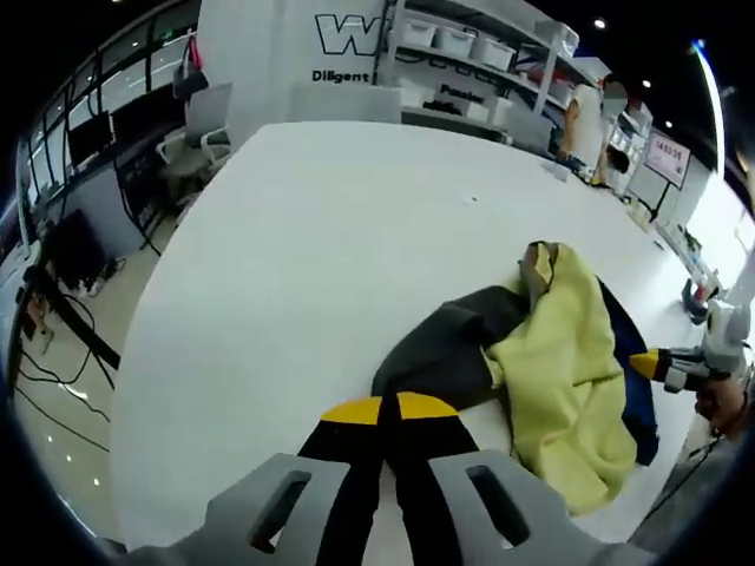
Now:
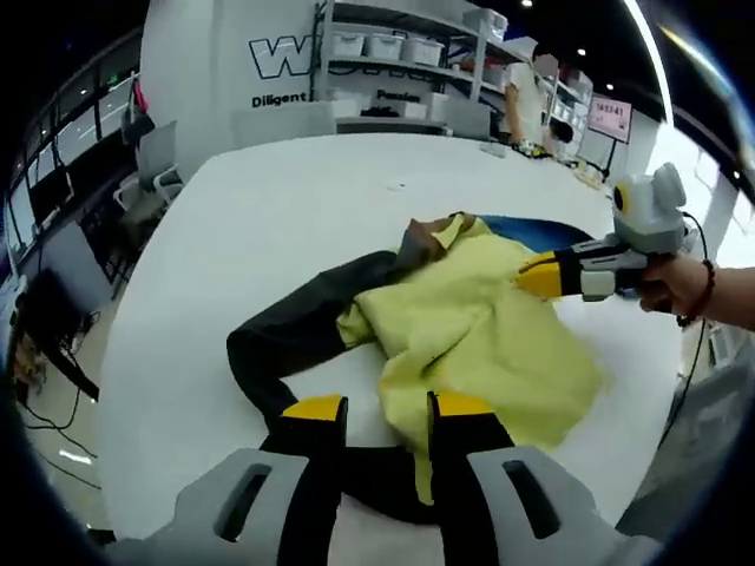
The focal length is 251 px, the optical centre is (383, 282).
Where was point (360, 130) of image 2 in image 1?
[423, 123]
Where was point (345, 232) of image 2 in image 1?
[414, 243]
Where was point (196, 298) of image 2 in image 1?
[239, 291]
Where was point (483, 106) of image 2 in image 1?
[545, 120]
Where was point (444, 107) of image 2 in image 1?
[506, 114]
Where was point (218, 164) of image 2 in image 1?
[274, 134]
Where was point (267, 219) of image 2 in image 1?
[327, 209]
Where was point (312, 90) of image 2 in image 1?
[375, 72]
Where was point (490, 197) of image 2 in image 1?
[554, 227]
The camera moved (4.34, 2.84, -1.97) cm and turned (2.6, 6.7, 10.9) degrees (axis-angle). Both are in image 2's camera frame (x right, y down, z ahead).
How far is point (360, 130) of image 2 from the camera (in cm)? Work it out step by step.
Same point in image 1: (423, 123)
Lens distortion: too large to triangulate
Estimated depth: about 212.2 cm
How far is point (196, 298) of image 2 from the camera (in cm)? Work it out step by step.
Same point in image 1: (239, 291)
Lens distortion: too large to triangulate
Estimated depth: about 21.4 cm
